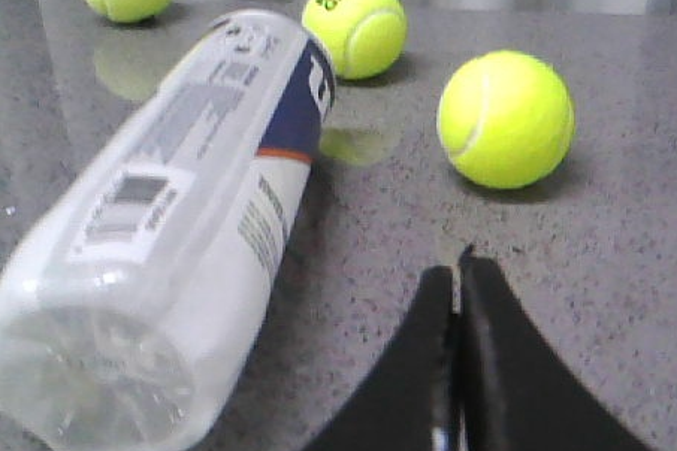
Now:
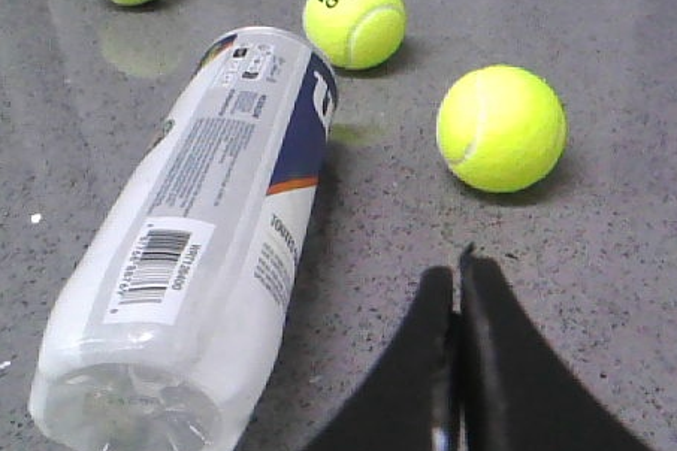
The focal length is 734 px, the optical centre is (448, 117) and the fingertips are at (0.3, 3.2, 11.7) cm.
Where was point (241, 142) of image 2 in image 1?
[229, 105]
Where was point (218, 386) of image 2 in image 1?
[192, 341]
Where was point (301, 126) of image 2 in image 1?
[294, 102]
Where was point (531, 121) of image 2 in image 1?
[536, 105]
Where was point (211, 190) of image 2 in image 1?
[195, 144]
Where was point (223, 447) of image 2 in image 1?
[195, 427]
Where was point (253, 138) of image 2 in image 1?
[242, 103]
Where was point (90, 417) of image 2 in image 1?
[47, 387]
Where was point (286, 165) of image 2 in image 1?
[277, 133]
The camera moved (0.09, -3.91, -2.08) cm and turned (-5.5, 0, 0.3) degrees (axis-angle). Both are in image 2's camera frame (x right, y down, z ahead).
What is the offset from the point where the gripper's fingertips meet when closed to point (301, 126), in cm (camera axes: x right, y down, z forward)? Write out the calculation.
Same point in image 1: (294, 102)
Lens distortion: small
With the camera's turn undone = (294, 102) rotated by (5.5, 0, -0.3) degrees = (293, 32)
Parallax in y = 32 - 126 = -94 px
Pixels from centre = 32 - 117 = -85 px
Depth = (focal length · move down - pixels from centre · move ahead) / parallax = (734 · (-3.91) - (-85) · (-2.08)) / (-94) = (-2869.94 - 176.8) / (-94) = -3046.74 / (-94) = 32.4 cm
Right of the camera = (x - centre x) · depth / focal length = (301 - 448) · 32.4 / 734 = -6.5 cm
Down from the camera = (y - centre y) · depth / focal length = (126 - 117) · 32.4 / 734 = 0.4 cm
From the fingertips = (right, down, depth) - fingertips = (-6.5, 0.4, 32.4) - (0.3, 3.2, 11.7) = (-6.8, -2.8, 20.7) cm
Between the fingers? no
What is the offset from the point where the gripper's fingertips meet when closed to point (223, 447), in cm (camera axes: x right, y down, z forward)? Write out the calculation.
Same point in image 1: (195, 427)
Lens distortion: small
With the camera's turn undone = (195, 427) rotated by (5.5, 0, -0.3) degrees = (205, 348)
Parallax in y = 348 - 447 = -99 px
Pixels from centre = 348 - 117 = 231 px
Depth = (focal length · move down - pixels from centre · move ahead) / parallax = (734 · (-3.91) - 231 · (-2.08)) / (-99) = (-2869.94 - (-480.48)) / (-99) = -2389.46 / (-99) = 24.1 cm
Right of the camera ≈ -7.3 cm
Down from the camera ≈ 10.7 cm
From the fingertips = (right, down, depth) - fingertips = (-7.3, 10.7, 24.1) - (0.3, 3.2, 11.7) = (-7.6, 7.5, 12.4) cm
Between the fingers? no
